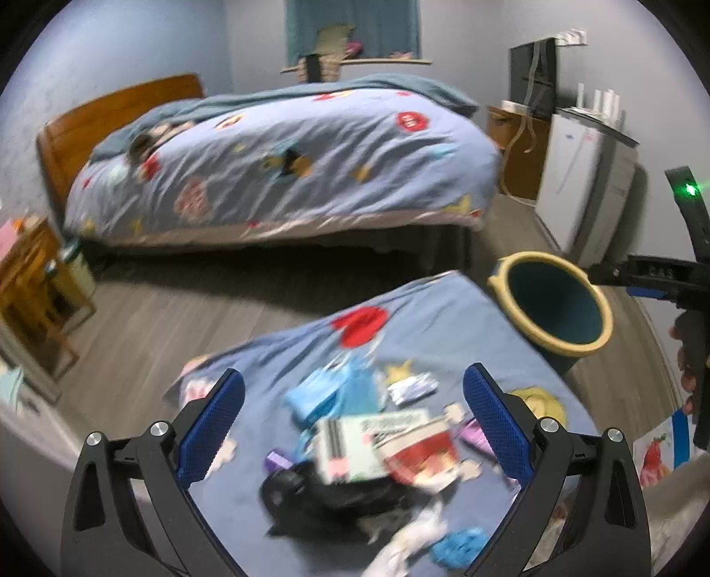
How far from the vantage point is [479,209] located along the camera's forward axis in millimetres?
457

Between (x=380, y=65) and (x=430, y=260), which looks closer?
(x=430, y=260)

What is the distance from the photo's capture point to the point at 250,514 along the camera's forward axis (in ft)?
0.708

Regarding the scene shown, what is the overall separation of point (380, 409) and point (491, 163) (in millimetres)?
499

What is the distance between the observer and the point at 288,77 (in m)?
2.322

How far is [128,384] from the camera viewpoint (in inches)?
22.77

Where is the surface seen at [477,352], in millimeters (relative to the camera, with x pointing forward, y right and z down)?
(368, 179, 87)

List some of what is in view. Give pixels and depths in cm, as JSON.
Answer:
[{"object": "trash", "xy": [368, 448], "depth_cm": 25.0}, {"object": "bed", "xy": [284, 164], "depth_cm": 60.8}]

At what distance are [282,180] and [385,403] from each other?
560 mm

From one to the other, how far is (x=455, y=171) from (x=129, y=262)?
1477 millimetres

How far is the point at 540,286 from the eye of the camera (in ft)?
1.690

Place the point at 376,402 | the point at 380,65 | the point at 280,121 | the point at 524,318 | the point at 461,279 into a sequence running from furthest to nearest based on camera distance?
the point at 380,65
the point at 280,121
the point at 461,279
the point at 524,318
the point at 376,402

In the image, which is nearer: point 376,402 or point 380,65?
point 376,402

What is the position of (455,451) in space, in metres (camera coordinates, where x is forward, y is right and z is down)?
(0.257, 0.114, 0.179)

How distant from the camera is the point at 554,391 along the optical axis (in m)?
0.297

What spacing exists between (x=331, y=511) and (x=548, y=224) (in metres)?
1.287

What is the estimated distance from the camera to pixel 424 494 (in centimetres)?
21.7

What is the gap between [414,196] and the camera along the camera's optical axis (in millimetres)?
505
